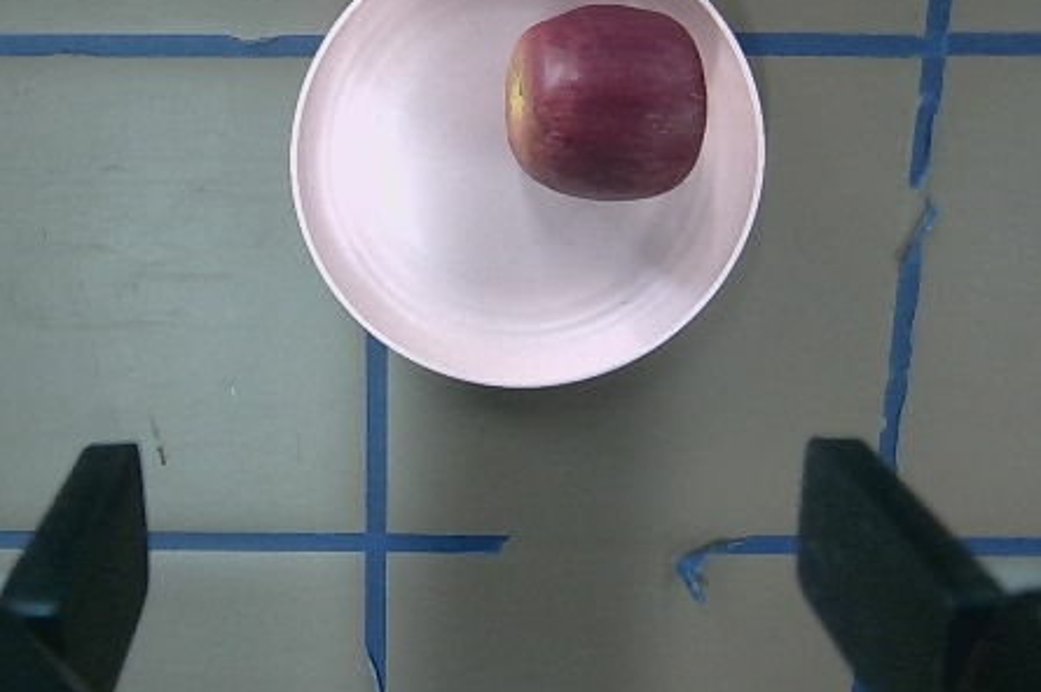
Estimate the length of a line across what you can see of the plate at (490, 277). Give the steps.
Physical size: about 19.6 cm
Edge pixels: (291, 155), (763, 155)
Apparent size = 763 - 291 = 472 px
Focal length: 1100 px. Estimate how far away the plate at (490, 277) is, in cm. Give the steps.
Distance = focal length * physical size / apparent size = 1100 * 19.6 / 472 = 45.7 cm
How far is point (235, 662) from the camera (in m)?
0.54
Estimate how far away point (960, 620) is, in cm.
10.7
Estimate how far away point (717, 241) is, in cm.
46.4
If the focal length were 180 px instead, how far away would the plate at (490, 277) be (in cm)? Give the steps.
Distance = focal length * physical size / apparent size = 180 * 19.6 / 472 = 7.5 cm
